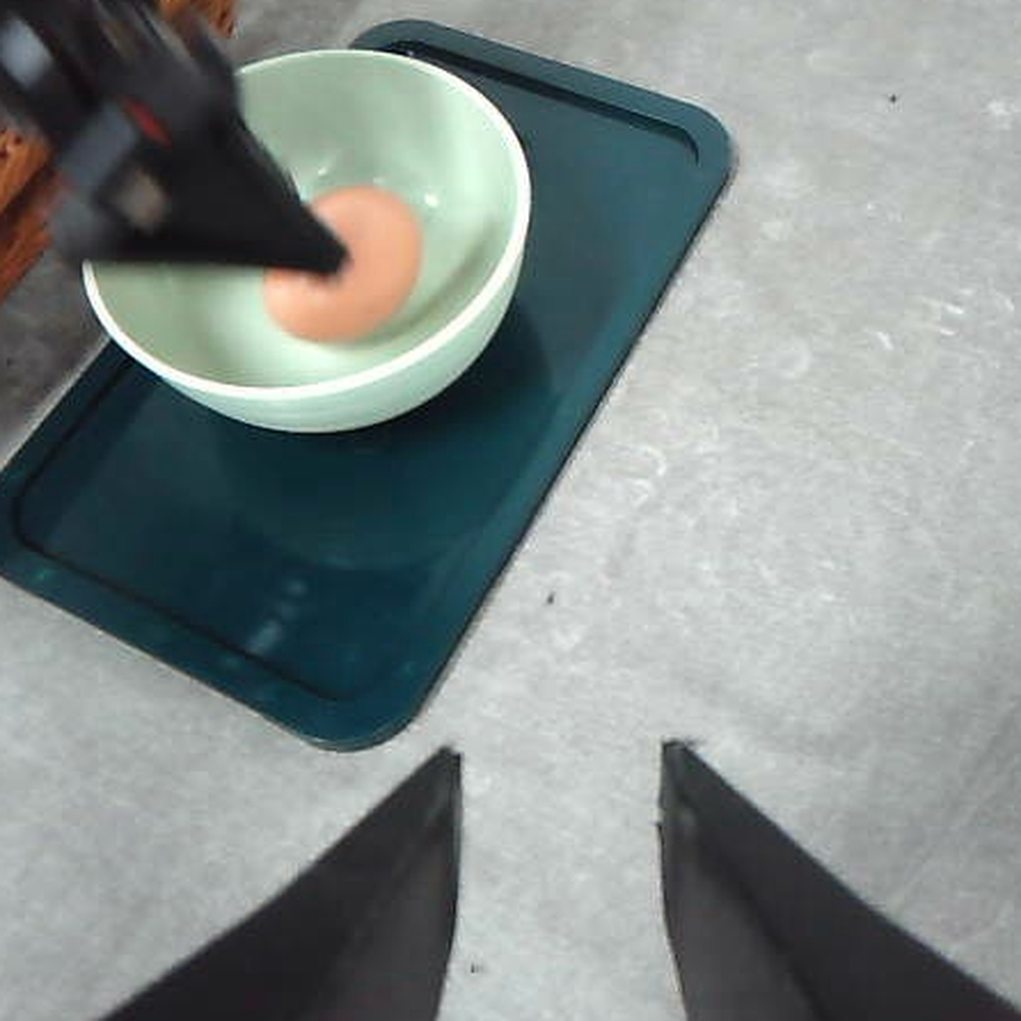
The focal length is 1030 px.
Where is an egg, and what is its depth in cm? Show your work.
Location: (342, 305)
Endpoints: (304, 337), (395, 194)
Size in the image = sqrt((395 - 304)**2 + (337 - 194)**2) = 169 px
Real size ~ 5.4 cm
Distance from the camera = focal length * real size / size in the image = 1030 * 5.4 / 169 = 32.9 cm
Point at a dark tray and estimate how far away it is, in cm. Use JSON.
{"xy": [312, 573], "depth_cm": 32.2}
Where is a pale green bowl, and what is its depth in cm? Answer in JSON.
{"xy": [346, 115], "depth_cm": 34.2}
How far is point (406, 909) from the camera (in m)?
0.091
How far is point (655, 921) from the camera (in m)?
0.277
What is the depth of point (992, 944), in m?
0.270
